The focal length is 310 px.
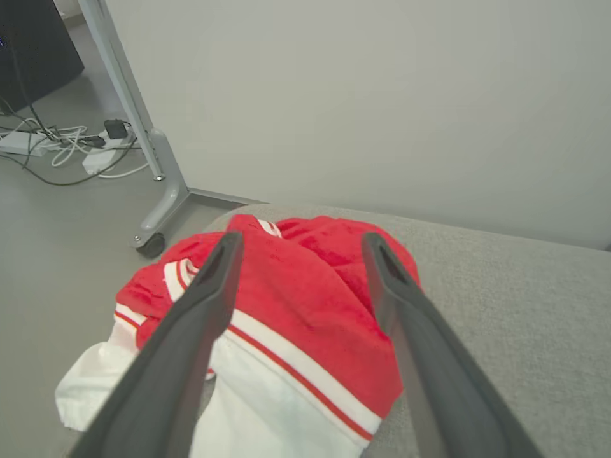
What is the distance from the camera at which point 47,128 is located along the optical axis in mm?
1169

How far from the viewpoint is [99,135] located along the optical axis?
1070 millimetres

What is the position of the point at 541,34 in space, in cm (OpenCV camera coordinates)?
(29.2, -24.1, 35.6)

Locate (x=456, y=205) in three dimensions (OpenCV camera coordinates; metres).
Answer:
(0.288, -0.046, 0.583)

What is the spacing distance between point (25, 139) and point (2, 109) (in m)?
0.202

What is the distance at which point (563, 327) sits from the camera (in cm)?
21.1

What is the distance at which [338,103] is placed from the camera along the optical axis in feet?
1.680

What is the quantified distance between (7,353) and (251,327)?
0.784 metres

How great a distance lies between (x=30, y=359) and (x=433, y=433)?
851 millimetres

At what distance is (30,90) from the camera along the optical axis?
1237 millimetres

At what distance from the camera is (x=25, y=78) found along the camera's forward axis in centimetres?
120.4

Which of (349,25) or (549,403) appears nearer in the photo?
(549,403)

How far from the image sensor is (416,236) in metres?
0.287

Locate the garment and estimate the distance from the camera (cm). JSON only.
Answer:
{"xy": [314, 318], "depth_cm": 16.2}

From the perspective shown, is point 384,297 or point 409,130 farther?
point 409,130

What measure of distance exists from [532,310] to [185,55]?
613 mm

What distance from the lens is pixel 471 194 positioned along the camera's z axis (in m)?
0.556

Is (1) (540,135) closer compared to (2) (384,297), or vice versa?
(2) (384,297)
